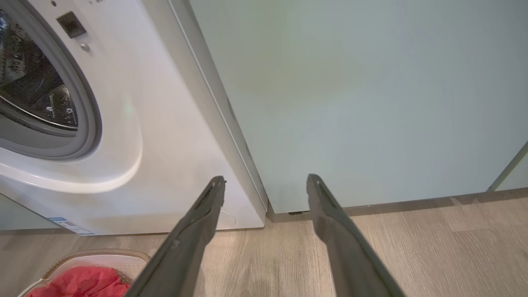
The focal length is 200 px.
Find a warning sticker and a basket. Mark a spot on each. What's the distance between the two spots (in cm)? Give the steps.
Warning sticker: pixel (61, 221), depth: about 54.0 cm
Basket: pixel (127, 261), depth: about 39.6 cm
Difference across the image: about 29.3 cm
Depth difference = 54.0 - 39.6 = 14.4 cm
Straight-line distance = sqrt(difference across the image^2 + depth difference^2) = sqrt(29.3^2 + 14.4^2) = 32.6 cm
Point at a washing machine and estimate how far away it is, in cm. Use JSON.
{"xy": [121, 135], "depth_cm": 31.2}
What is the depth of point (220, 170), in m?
0.33
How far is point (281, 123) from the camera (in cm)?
26.5
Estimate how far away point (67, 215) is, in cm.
50.7
